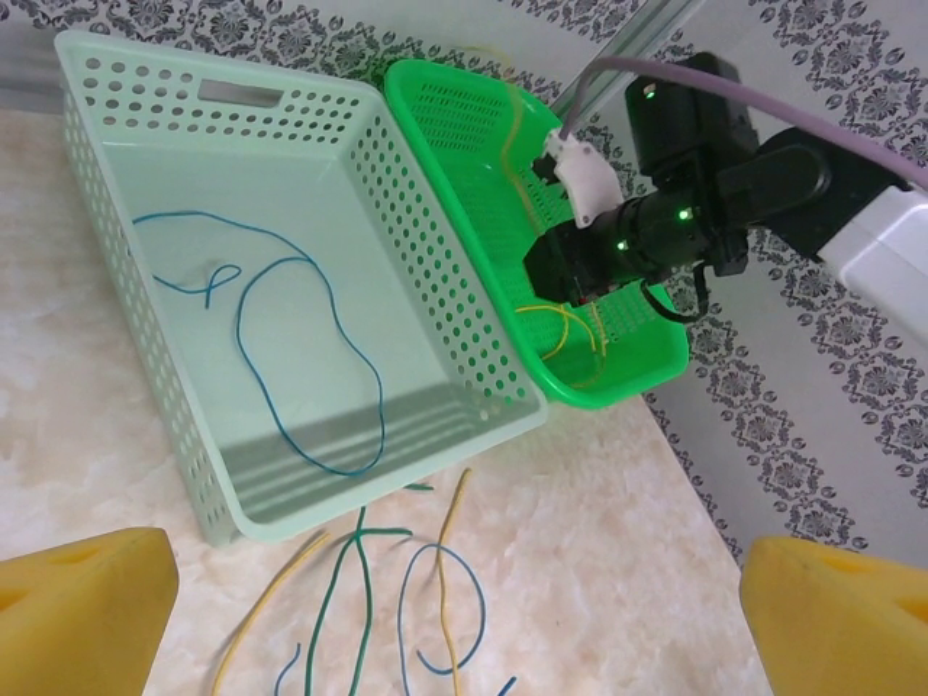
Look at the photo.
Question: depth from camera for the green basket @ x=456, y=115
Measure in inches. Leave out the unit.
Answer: 24.6

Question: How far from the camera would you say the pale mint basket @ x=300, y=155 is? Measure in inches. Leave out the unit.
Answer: 20.8

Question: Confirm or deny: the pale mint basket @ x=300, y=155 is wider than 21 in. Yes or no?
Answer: no

